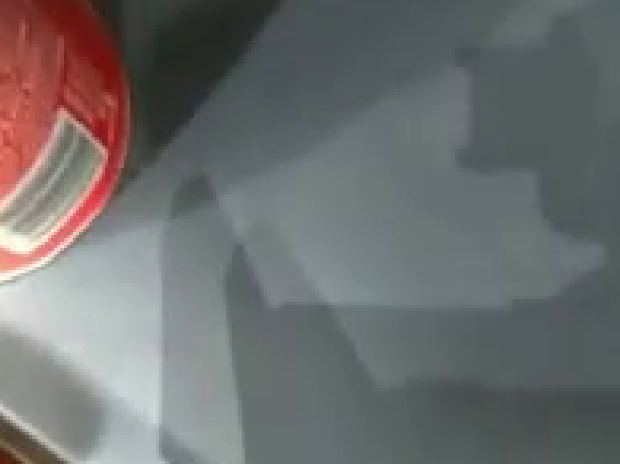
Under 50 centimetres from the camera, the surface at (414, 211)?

yep

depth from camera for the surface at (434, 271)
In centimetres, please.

22.8 centimetres, roughly.

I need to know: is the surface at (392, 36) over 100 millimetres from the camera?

yep

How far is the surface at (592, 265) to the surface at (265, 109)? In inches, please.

Close to 3.2 inches.

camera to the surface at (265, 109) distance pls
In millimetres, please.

Looks like 234 millimetres.

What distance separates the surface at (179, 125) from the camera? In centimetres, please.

It's 23.3 centimetres away.

